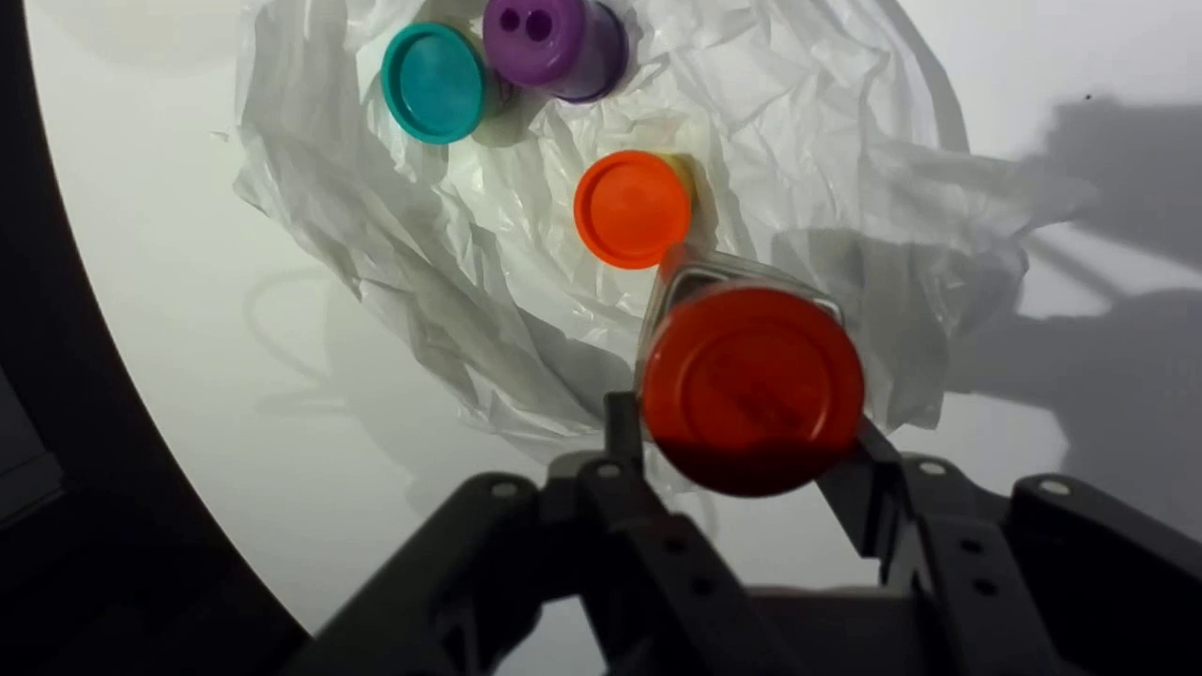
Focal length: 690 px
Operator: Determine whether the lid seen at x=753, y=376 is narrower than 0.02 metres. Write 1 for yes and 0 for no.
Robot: 0
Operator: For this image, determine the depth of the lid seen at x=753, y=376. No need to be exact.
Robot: 0.14 metres.
